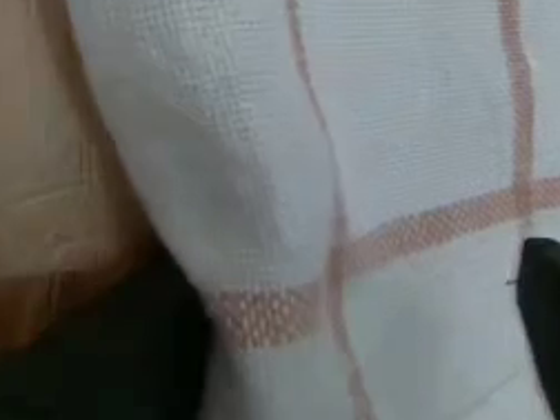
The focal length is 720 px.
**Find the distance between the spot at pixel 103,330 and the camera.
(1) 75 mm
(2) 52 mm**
1

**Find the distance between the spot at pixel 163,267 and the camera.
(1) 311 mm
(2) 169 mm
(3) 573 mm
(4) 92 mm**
4

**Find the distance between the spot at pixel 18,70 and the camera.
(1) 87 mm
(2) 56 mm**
1

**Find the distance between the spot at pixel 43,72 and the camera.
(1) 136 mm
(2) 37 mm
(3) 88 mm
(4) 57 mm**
3

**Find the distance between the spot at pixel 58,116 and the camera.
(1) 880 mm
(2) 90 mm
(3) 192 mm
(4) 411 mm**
2

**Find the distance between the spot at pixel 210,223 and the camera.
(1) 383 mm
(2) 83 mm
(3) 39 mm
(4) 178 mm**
2

